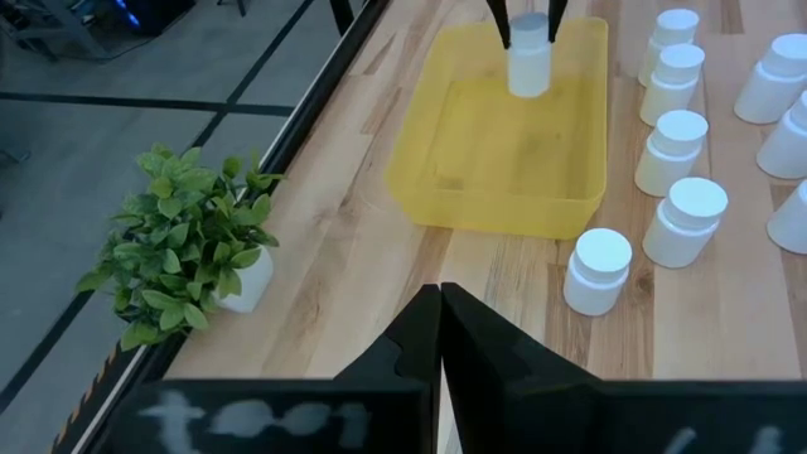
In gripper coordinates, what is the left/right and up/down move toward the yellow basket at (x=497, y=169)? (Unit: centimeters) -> Right: 8.4 cm, down: 3.1 cm
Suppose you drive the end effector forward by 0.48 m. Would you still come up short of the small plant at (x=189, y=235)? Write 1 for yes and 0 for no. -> 0
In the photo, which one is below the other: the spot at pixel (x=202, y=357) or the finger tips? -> The spot at pixel (x=202, y=357)
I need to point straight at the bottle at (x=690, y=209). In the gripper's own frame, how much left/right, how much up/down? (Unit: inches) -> Right: 7.4 in, down: 1.1 in
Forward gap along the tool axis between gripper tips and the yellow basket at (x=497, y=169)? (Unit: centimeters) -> 33.0 cm
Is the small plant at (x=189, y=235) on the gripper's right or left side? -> Left
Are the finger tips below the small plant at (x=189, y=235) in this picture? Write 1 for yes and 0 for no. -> 1
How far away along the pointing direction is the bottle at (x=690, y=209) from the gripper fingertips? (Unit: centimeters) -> 17.4 cm
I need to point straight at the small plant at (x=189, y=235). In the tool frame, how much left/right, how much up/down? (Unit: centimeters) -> Left: 18.1 cm, down: 5.6 cm
